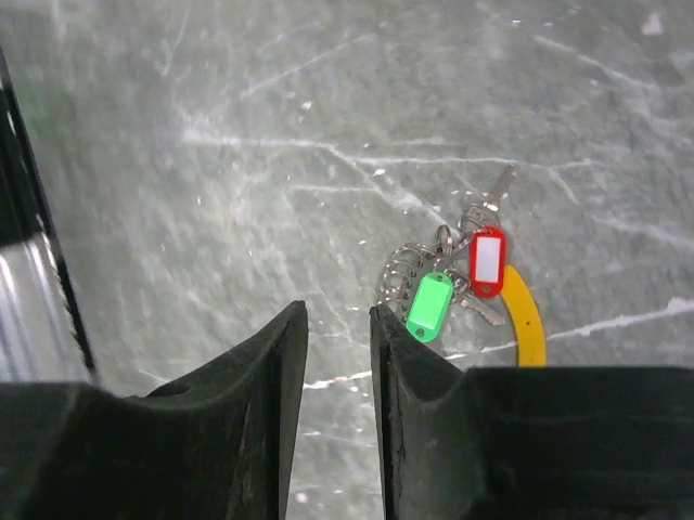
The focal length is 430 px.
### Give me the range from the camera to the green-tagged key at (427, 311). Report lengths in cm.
Roughly 28.8 centimetres.

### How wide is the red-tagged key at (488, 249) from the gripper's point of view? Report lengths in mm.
Around 22 millimetres, I'd say.

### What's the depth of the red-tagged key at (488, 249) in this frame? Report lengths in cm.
Depth: 27.7 centimetres.

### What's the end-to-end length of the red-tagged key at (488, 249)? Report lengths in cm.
Maybe 4.8 centimetres.

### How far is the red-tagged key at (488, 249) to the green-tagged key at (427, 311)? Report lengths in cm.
Around 5.7 centimetres.

